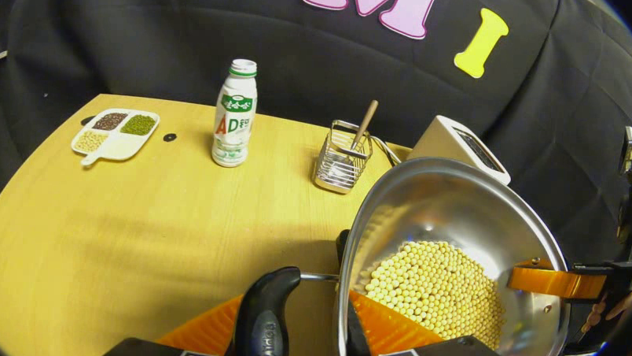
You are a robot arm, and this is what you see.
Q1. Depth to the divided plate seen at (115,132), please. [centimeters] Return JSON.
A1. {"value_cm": 35.7}

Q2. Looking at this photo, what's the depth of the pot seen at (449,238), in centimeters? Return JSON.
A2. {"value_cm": 23.8}

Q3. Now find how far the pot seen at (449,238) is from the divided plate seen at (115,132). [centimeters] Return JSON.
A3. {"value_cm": 56.2}

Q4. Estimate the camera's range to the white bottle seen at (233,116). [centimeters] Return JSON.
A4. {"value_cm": 35.1}

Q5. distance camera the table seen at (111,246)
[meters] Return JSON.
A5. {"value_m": 0.234}

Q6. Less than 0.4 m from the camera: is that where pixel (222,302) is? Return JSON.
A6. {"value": true}

